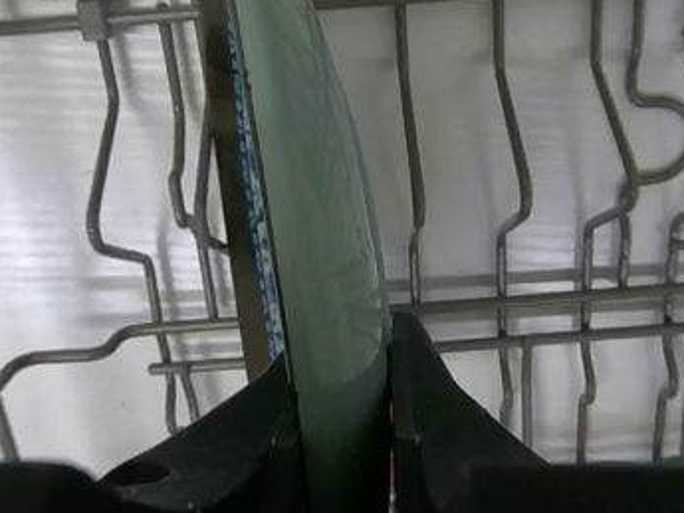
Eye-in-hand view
Could you check which is nearer to the camera, the surface at (248, 395) or the surface at (54, 248)?
the surface at (248, 395)

How far does the camera sit from the surface at (480, 193) in millimeters?
about 246 mm

Am I right that the surface at (558, 319) is closer to the camera than the surface at (621, 86), or not?
no

